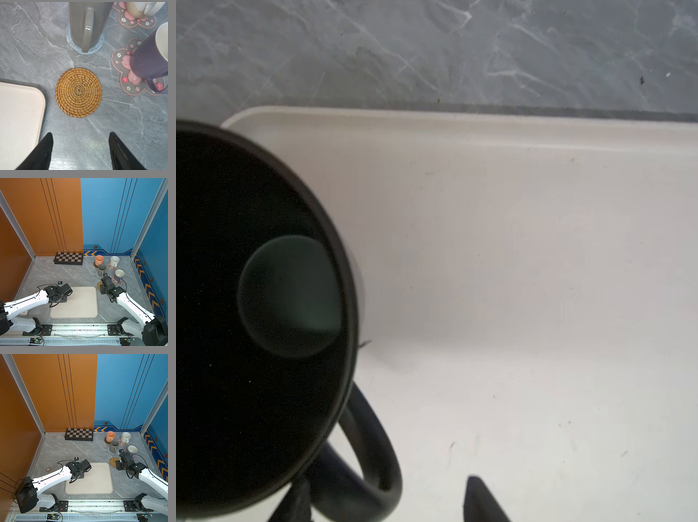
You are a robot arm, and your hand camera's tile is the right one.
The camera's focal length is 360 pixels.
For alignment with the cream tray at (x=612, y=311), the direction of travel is right.
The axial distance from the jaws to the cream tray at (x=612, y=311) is 0.093 meters.
